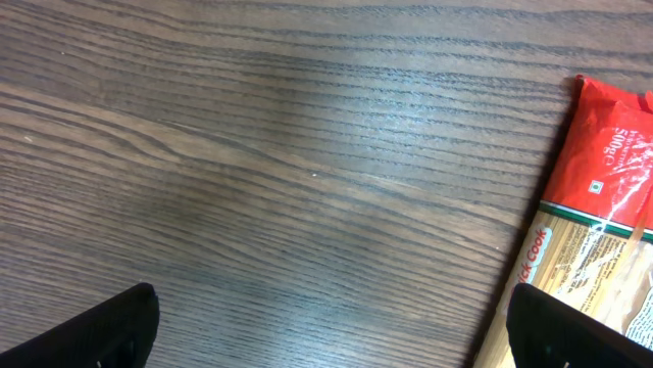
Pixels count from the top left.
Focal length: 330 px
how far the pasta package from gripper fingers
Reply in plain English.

Looks like 149 mm.

